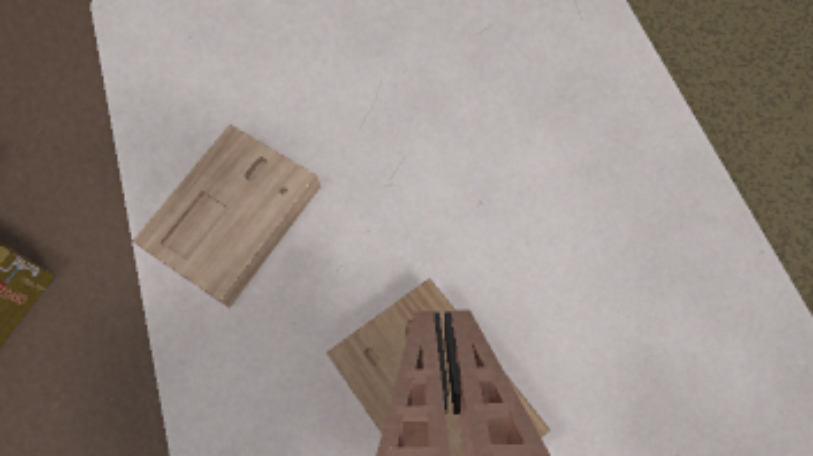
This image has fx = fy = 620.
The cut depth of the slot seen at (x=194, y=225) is 0.4 centimetres.
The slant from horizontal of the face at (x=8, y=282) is 90 degrees.
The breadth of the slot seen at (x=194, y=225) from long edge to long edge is 1.9 centimetres.
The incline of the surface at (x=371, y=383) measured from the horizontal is 0 degrees.
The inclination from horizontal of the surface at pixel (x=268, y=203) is 1 degree.
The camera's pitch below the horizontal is 68 degrees.
